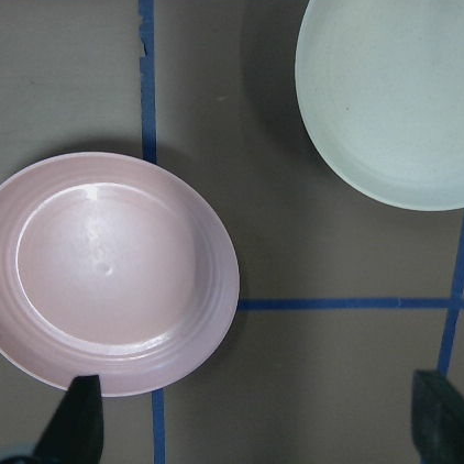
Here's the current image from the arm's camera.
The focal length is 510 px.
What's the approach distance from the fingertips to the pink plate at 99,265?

About 235mm.

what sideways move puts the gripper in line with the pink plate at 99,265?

My estimate is 103mm left.

